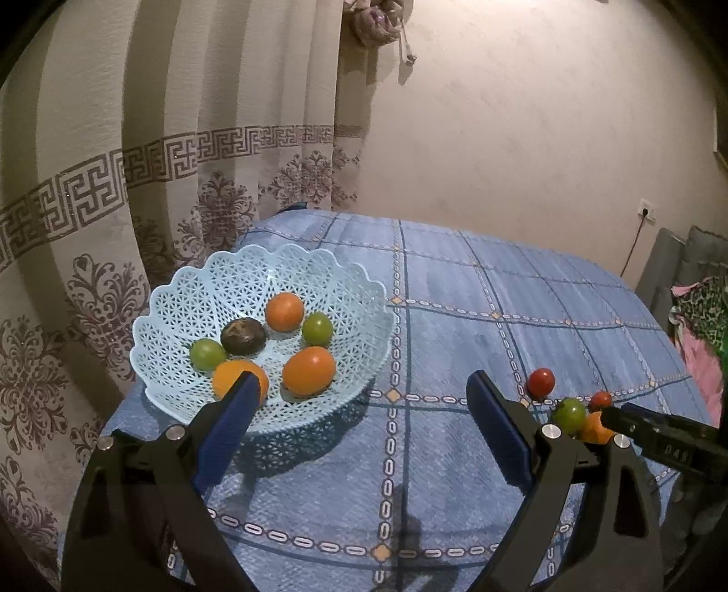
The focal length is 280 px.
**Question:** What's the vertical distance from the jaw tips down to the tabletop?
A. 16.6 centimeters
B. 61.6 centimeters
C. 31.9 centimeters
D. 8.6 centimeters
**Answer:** D

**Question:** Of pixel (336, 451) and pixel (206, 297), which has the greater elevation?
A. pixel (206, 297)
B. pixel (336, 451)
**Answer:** A

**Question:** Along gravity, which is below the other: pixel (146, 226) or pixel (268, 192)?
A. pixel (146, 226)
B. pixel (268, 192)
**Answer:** B

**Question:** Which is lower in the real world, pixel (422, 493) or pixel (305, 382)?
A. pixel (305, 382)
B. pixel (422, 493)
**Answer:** B

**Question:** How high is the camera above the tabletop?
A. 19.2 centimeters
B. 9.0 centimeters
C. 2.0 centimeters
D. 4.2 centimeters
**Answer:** A

